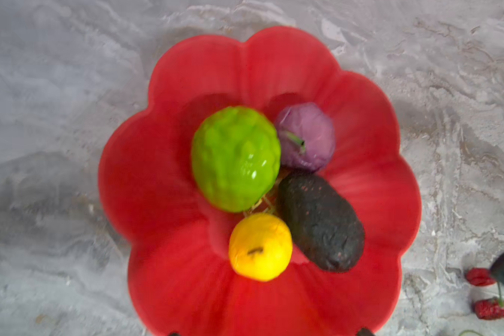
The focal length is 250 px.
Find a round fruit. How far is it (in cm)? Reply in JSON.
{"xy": [234, 146], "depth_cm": 16.4}
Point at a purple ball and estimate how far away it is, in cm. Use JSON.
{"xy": [304, 126], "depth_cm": 19.9}
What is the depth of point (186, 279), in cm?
19.3
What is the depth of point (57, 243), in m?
0.192
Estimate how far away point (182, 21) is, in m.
0.237
